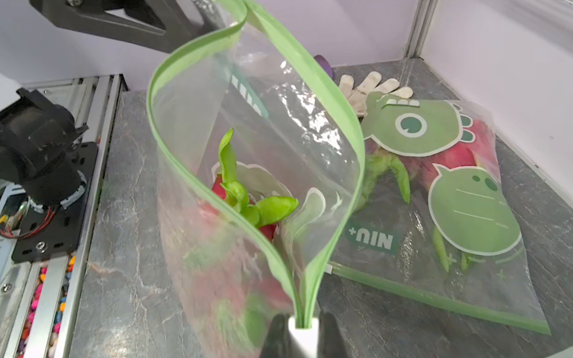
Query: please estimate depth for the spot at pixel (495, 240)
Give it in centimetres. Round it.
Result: 36 centimetres.
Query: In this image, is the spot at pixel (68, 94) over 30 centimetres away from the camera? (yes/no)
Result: Yes.
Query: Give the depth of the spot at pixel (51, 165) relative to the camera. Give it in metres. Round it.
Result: 0.42 metres.
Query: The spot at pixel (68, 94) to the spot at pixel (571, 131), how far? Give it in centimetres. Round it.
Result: 92 centimetres.
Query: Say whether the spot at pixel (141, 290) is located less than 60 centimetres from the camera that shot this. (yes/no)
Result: Yes.
